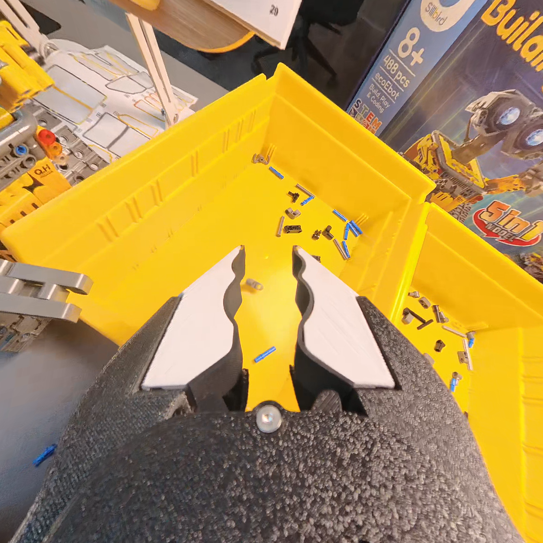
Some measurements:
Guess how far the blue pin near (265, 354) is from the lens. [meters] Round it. approximately 0.22 m
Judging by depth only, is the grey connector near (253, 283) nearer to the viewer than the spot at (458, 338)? yes
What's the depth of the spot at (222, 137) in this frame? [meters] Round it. approximately 0.22 m
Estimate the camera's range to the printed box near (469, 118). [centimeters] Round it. approximately 23 cm
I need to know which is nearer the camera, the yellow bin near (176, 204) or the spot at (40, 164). the spot at (40, 164)
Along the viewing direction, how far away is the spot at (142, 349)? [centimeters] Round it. approximately 7 cm
